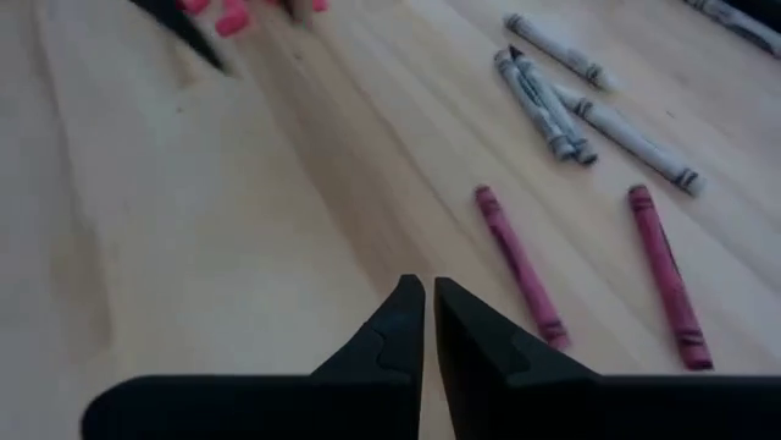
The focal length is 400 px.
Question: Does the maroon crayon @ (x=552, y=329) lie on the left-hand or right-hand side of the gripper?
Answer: right

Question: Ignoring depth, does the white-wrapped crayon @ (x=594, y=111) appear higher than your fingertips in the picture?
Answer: yes

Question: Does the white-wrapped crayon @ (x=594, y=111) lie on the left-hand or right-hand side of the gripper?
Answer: right

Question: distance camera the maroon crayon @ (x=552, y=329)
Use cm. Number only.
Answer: 16.1

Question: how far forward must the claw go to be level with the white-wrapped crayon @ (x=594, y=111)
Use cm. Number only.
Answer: 11.9

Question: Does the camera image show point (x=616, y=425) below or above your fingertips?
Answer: below

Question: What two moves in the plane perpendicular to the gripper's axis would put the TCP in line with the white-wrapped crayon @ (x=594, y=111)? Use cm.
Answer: right by 9.3 and up by 3.7

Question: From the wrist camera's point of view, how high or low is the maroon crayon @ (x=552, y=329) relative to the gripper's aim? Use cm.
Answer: down by 4.2

